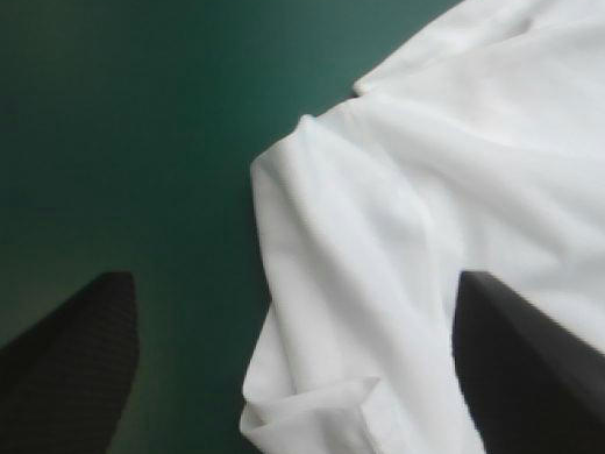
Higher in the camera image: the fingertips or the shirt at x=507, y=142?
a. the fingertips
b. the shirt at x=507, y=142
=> b
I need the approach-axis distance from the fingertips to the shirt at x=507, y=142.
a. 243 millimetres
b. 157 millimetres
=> b
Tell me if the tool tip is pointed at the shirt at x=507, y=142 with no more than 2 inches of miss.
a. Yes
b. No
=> b
